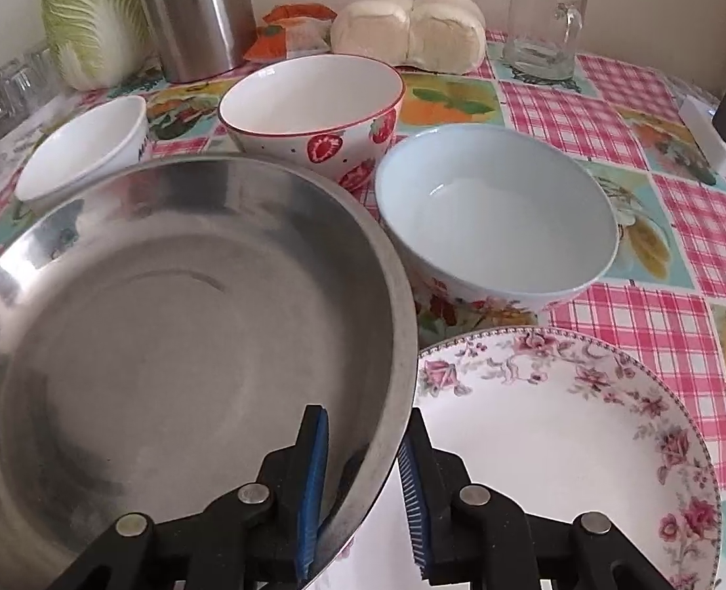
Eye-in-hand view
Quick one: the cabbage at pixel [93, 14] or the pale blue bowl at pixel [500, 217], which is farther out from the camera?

The cabbage.

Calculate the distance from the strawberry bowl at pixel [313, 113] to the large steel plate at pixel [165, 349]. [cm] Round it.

19 cm.

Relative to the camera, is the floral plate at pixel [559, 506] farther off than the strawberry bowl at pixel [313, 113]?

No.

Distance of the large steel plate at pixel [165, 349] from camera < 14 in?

Yes.

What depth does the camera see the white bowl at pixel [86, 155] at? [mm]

264 mm.

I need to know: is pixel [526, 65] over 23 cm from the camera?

Yes.

